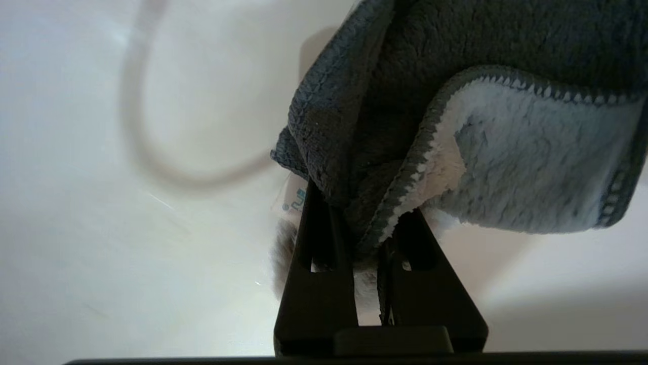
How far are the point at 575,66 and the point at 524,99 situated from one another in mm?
19

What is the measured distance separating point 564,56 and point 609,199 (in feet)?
0.168

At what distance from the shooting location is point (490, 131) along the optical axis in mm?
111

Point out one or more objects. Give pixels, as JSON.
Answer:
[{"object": "towel", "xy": [456, 102]}]

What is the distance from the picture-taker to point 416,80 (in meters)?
0.112

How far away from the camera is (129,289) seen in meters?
0.189

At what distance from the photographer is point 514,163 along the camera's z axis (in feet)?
0.377

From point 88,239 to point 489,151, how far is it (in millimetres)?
200

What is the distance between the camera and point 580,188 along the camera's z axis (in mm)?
112

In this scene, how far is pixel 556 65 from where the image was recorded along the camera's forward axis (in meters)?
0.106

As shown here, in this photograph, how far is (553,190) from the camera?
114 mm

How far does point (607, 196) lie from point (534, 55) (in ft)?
0.178

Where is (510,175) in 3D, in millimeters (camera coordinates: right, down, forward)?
(66, -4, 116)

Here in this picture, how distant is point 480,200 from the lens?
0.391ft

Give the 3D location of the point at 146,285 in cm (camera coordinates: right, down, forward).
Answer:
(-10.1, 5.5, 18.4)
